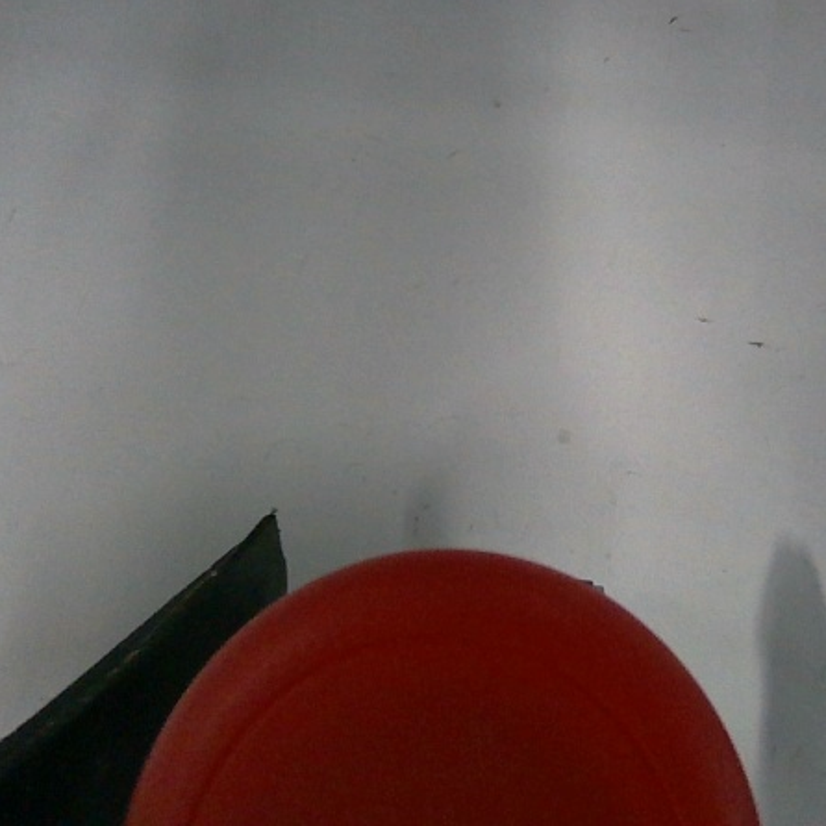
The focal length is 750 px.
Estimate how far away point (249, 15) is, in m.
0.149
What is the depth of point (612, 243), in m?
0.138
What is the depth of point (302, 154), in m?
0.141
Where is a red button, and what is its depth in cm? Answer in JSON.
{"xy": [423, 688], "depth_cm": 6.0}
